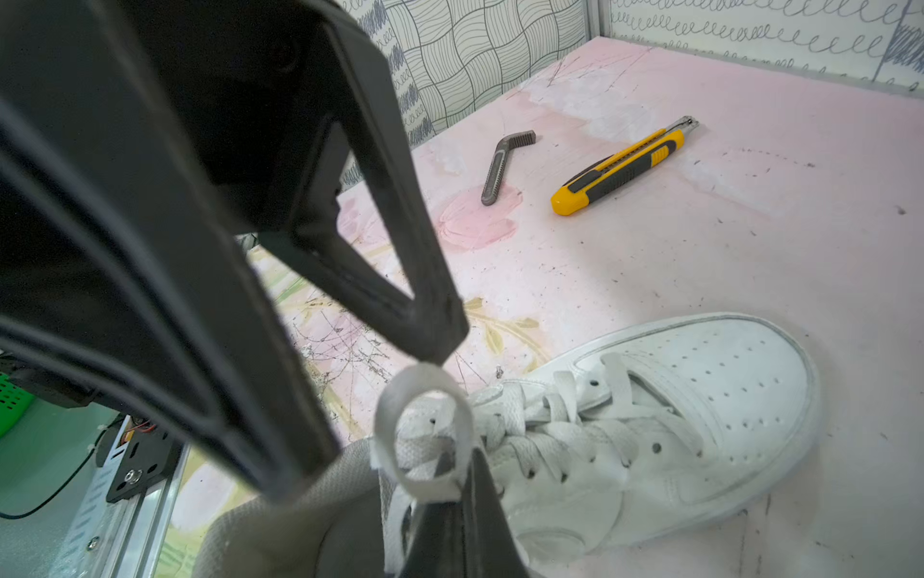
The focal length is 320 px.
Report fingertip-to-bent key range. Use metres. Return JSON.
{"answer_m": 0.354}

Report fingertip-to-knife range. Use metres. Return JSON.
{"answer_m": 0.305}

